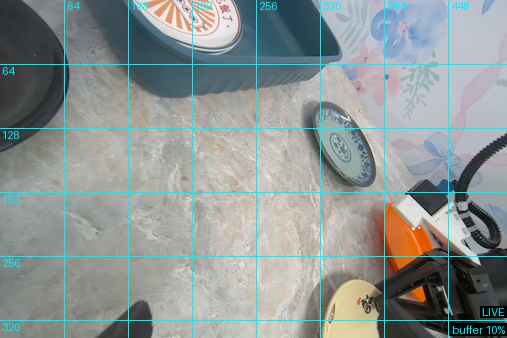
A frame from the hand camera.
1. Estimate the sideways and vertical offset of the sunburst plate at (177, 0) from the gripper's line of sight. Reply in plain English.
106mm to the left and 128mm up to line up with the sunburst plate at (177, 0).
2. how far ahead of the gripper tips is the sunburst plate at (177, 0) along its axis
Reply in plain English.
Around 277mm forward.
